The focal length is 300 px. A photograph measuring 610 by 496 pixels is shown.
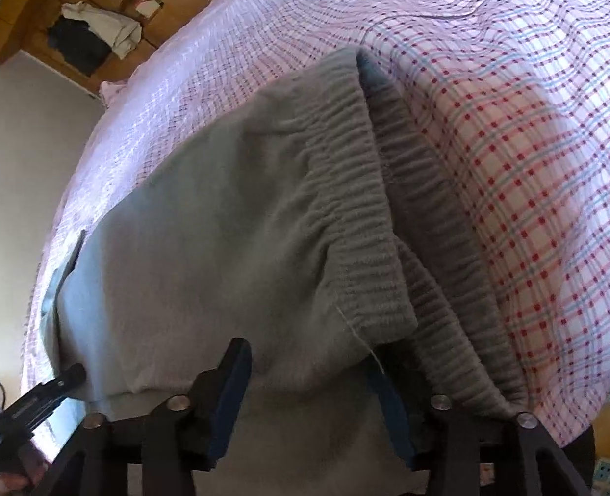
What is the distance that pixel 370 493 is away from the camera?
0.077 meters

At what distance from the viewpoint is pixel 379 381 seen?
80 millimetres

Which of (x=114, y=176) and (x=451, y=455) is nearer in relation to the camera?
(x=451, y=455)

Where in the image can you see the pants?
[223, 243]

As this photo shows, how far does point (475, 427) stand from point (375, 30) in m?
0.192

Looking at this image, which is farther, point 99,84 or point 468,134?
point 99,84

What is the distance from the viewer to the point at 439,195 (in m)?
0.089

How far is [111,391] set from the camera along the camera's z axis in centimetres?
16.9

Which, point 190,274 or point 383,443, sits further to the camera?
point 190,274

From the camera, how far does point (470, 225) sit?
0.274 ft

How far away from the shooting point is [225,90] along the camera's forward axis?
22.0cm

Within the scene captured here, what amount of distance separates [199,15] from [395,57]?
3.860ft

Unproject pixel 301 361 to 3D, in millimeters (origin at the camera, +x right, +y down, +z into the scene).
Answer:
(-1, 38, 95)

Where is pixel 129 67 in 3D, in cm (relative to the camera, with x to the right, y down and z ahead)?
(-176.5, -184.4, 225.0)

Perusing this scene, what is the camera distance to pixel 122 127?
0.514 meters

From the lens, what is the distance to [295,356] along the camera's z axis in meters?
0.096

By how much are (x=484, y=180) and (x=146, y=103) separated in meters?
0.564

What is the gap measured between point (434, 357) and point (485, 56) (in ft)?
0.397
